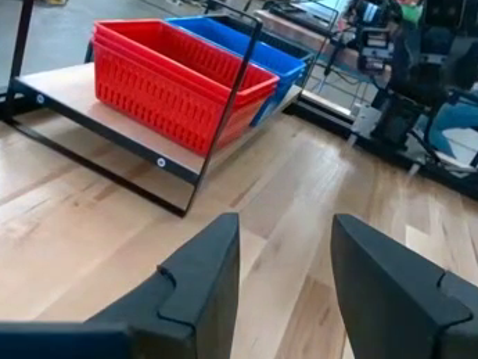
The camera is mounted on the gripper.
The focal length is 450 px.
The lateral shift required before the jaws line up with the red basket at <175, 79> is 0.08 meters left.
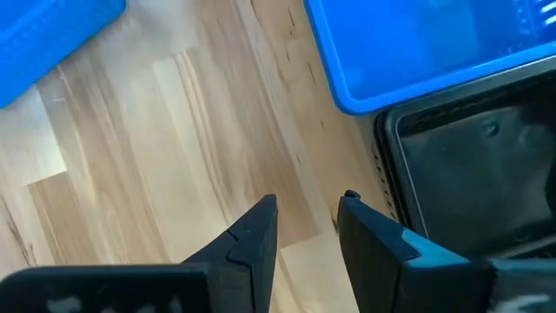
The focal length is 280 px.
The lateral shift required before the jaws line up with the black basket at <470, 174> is 0.14 meters right.
